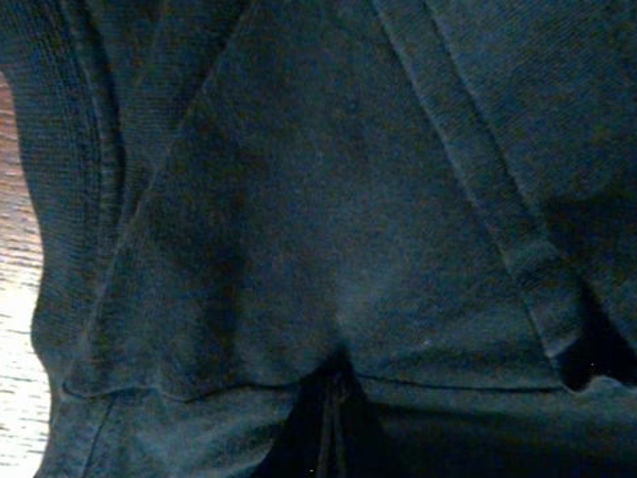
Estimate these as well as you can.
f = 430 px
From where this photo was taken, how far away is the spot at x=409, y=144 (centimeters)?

Approximately 8.1 centimeters.

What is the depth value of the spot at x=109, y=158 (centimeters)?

Approximately 8.4 centimeters.

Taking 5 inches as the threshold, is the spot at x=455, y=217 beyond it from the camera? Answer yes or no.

No.

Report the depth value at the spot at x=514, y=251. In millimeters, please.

Approximately 87 millimeters.

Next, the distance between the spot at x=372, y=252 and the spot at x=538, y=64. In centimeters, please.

Approximately 4.6 centimeters.

